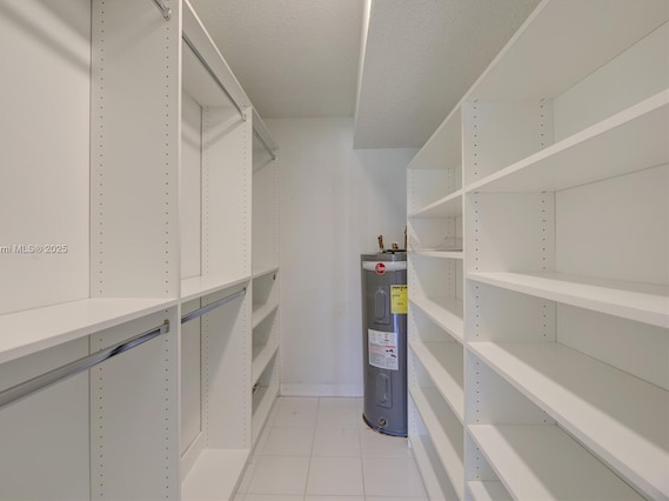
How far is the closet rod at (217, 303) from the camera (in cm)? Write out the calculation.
Edges: (181, 322), (246, 288)
Actual size ≈ 32.3 cm
Size in the image = √((246 − 181)² + (322 − 288)²) = 73 px
Focal length ≈ 340 px
Distance from the camera = focal length × actual size ÷ size in the image = 340 × 32.3 ÷ 73 = 150.4 cm
